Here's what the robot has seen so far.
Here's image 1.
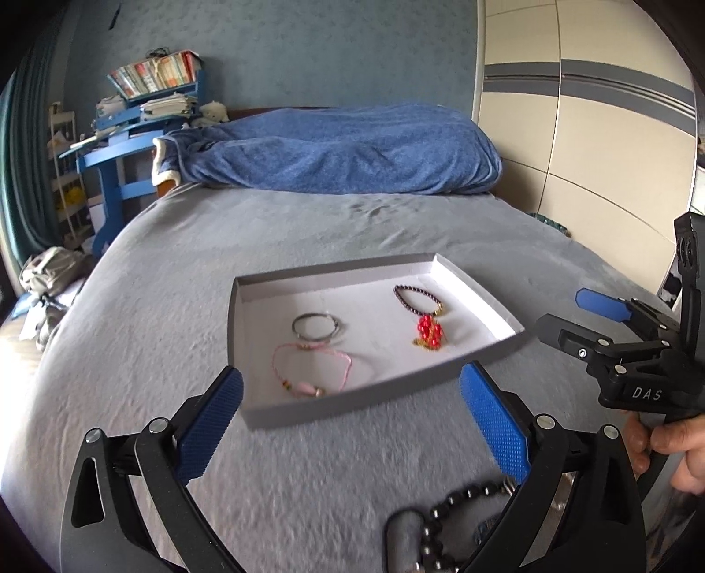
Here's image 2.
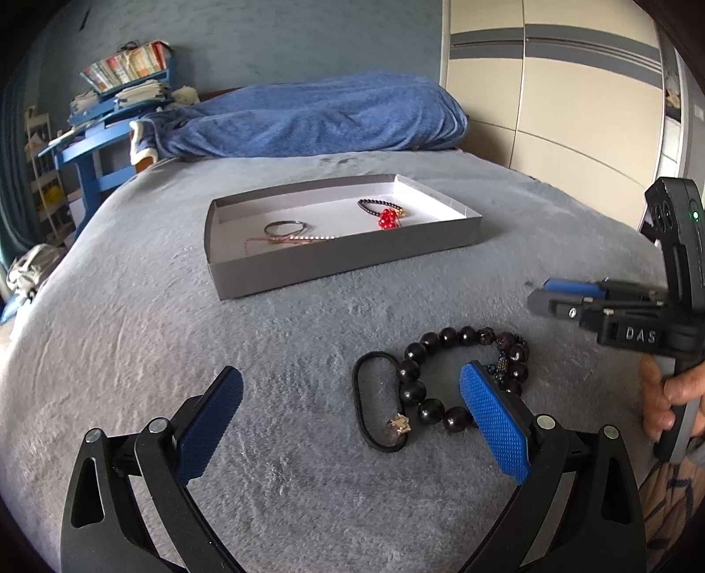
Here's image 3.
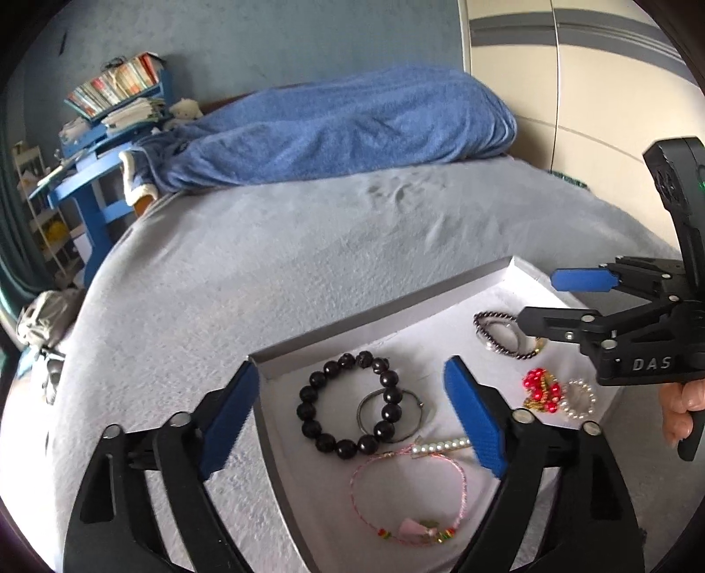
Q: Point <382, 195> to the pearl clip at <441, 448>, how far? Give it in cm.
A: That's roughly 48.3cm.
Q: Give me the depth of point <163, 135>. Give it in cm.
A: That's 69.7cm.
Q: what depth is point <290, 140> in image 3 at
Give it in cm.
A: 72.3cm or so.
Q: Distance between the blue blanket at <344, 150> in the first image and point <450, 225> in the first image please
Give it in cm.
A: It comes to 51.0cm.
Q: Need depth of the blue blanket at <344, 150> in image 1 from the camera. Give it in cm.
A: Close to 89.6cm.
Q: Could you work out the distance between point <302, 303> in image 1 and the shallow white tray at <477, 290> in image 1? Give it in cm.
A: Around 22.5cm, point to point.
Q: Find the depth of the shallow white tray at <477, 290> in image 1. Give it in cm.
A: Close to 32.8cm.
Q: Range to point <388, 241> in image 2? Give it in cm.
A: 24.1cm.
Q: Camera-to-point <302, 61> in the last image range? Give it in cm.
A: 110.5cm.
